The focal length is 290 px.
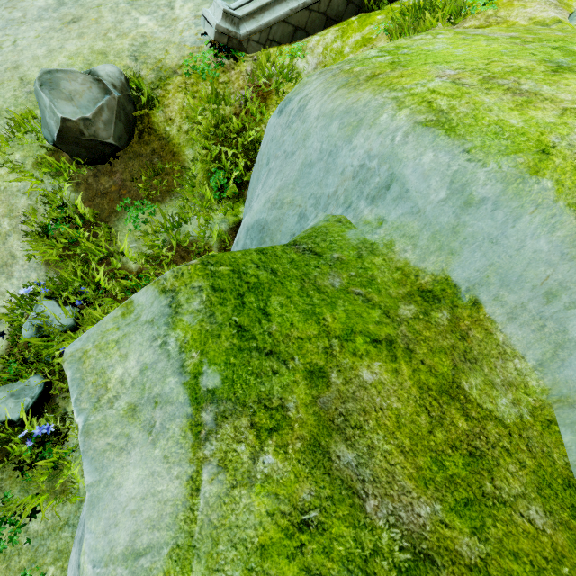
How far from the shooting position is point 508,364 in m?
1.54

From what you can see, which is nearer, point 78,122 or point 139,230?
point 78,122

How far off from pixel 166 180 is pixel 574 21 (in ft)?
18.7

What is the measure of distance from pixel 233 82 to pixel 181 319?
185 inches

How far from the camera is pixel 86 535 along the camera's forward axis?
1.46 meters

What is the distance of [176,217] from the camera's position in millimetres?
4609

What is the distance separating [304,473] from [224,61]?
5.88m

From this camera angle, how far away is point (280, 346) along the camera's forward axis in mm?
1532

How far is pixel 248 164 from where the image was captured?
4730 mm

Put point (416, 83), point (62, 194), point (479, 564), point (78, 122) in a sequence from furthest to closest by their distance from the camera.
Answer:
point (62, 194)
point (78, 122)
point (416, 83)
point (479, 564)

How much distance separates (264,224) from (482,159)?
1807 mm

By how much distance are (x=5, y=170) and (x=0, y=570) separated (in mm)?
4910

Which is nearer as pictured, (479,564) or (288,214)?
(479,564)

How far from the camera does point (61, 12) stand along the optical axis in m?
5.01

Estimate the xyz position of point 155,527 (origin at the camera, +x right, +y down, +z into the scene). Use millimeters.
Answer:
(-598, 1081, 1298)

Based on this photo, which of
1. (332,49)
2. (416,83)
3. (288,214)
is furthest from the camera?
(332,49)

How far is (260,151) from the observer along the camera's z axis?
3375 millimetres

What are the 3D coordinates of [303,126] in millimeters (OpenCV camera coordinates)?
(142, -1458, 2600)

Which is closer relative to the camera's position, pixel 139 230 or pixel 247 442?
pixel 247 442

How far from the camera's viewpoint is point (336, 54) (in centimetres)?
487

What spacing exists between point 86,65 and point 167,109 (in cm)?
156

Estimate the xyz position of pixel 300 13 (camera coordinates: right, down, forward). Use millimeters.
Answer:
(198, -4457, 4684)

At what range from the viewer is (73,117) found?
3592mm
